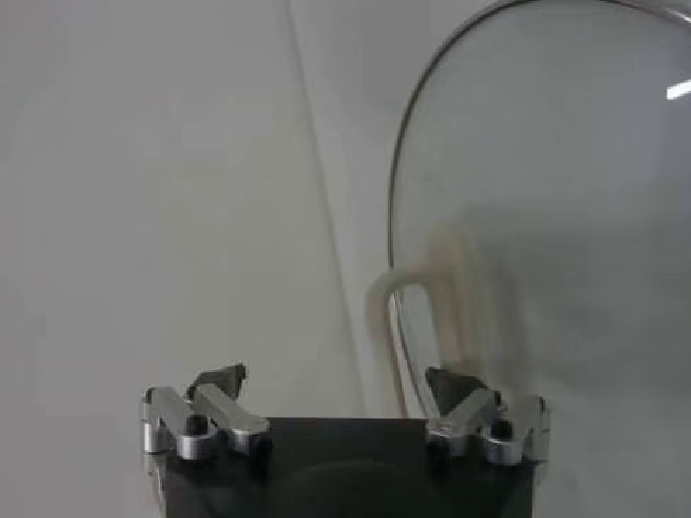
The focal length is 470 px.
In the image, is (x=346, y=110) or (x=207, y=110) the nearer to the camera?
(x=346, y=110)

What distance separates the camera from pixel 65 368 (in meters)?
0.46

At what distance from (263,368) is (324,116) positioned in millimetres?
273

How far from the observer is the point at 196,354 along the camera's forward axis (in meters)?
0.48

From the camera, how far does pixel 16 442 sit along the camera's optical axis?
44.8 cm

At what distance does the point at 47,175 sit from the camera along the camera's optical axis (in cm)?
46.3

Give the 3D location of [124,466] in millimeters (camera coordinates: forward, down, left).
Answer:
(467, 217, 232)

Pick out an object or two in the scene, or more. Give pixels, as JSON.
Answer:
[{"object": "lid", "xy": [600, 239]}]

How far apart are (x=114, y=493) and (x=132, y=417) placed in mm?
81

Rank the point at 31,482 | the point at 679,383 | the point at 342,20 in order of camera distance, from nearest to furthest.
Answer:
the point at 679,383, the point at 342,20, the point at 31,482

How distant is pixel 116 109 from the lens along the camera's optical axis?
1.568 feet

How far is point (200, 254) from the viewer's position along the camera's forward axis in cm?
48.9

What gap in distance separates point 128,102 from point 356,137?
256 mm

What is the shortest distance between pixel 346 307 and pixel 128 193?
0.26m

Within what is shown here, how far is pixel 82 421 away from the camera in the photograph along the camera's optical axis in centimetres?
46.1

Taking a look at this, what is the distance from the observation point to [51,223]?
18.18 inches

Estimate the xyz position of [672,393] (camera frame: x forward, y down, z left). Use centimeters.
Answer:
(17.4, 4.9, -11.8)

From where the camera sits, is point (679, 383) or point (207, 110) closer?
point (679, 383)
